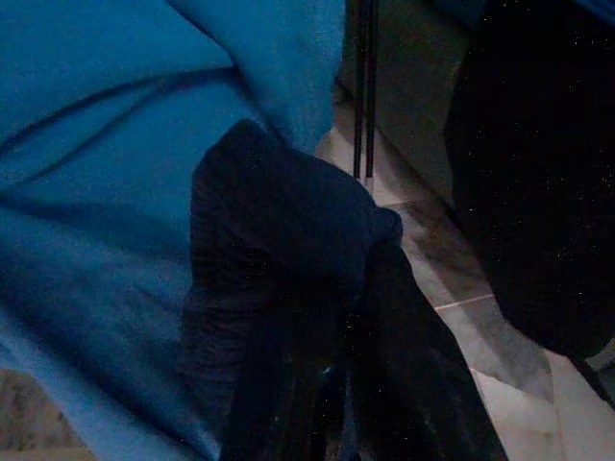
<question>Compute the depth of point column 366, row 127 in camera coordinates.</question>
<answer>85 centimetres.</answer>
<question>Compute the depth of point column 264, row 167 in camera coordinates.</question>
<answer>8 centimetres.</answer>
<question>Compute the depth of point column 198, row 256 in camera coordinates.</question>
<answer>10 centimetres.</answer>
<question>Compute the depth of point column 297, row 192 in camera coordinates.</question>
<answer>7 centimetres.</answer>
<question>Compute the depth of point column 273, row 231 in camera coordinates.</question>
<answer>8 centimetres.</answer>
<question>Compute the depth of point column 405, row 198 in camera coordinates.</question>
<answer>97 centimetres.</answer>
